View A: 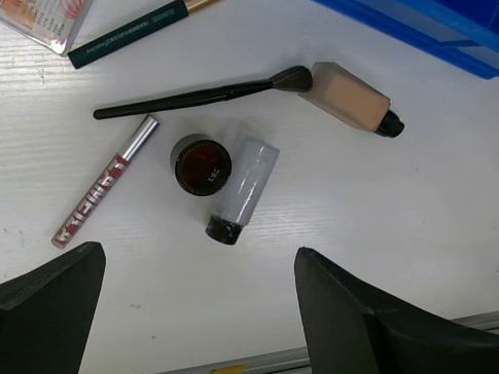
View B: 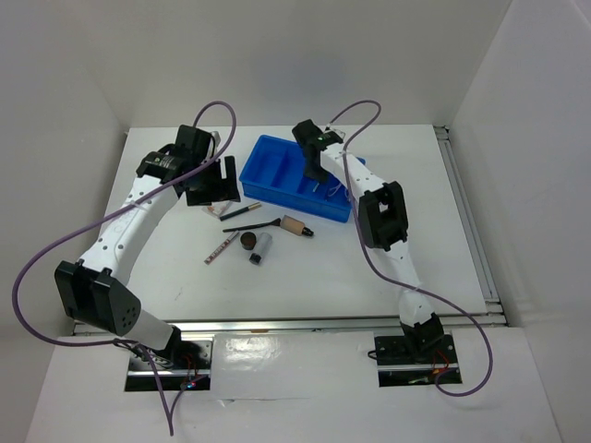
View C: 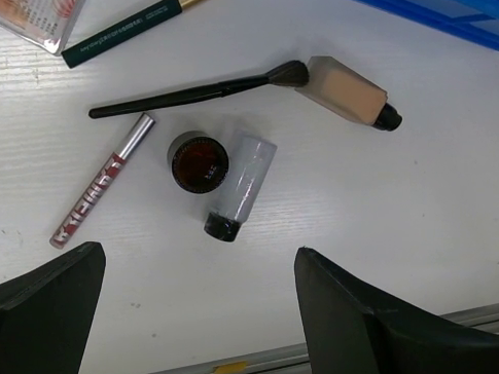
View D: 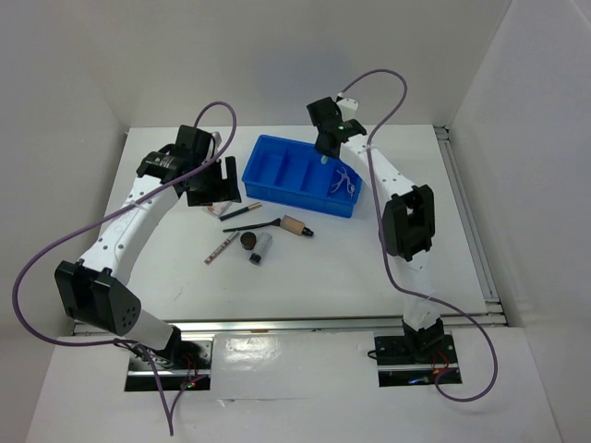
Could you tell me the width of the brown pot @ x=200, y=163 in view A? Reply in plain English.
roughly 2.0 inches

